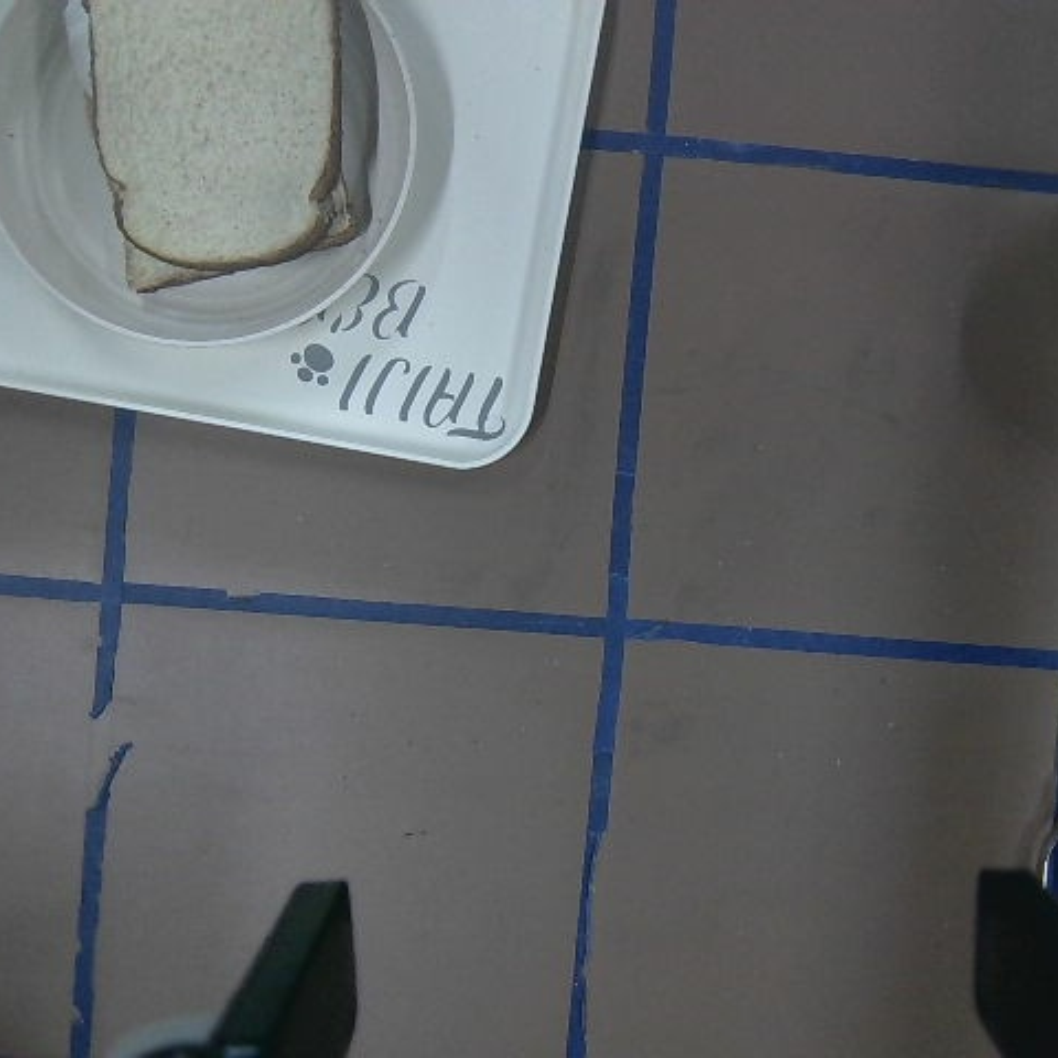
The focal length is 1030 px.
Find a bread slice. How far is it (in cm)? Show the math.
Pixel: (217, 115)
Edge pixels: (95, 135), (340, 135)
Span in the image = 340 - 95 = 245 px
Real span ≈ 10.4 cm
Distance from the camera = focal length · real span / span in the image = 1030 · 10.4 / 245 = 43.7 cm
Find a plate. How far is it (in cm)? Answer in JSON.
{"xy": [40, 175], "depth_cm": 48.7}
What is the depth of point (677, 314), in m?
0.50
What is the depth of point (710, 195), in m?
0.50
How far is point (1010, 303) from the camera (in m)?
0.51
